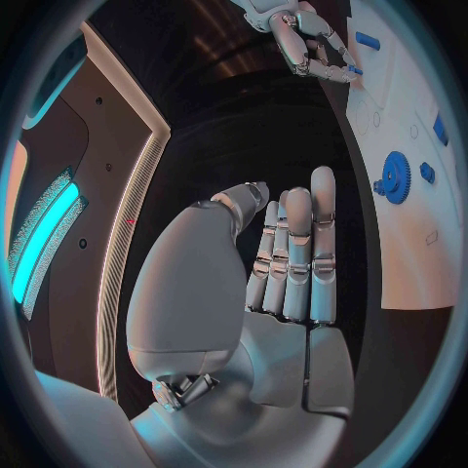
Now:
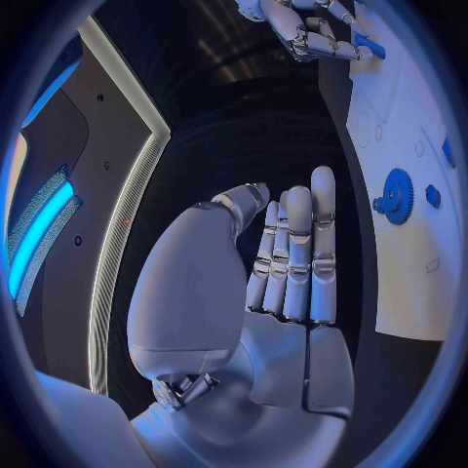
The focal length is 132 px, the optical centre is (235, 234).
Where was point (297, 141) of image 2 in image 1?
[298, 133]
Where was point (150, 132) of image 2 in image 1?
[150, 131]
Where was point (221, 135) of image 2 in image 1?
[222, 130]
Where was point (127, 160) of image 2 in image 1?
[128, 161]
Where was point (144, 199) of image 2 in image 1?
[147, 198]
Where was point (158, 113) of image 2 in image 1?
[157, 113]
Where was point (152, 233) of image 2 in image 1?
[156, 231]
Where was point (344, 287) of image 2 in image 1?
[349, 274]
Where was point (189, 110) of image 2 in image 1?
[188, 108]
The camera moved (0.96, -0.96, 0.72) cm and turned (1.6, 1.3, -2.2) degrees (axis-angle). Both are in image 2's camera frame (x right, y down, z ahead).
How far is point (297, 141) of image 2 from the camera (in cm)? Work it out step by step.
Match in image 1: (298, 133)
Lens distortion: too large to triangulate
Depth by eye: about 72.3 cm
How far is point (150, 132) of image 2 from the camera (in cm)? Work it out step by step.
Match in image 1: (150, 131)
Lens distortion: too large to triangulate
Depth by eye: about 136.0 cm
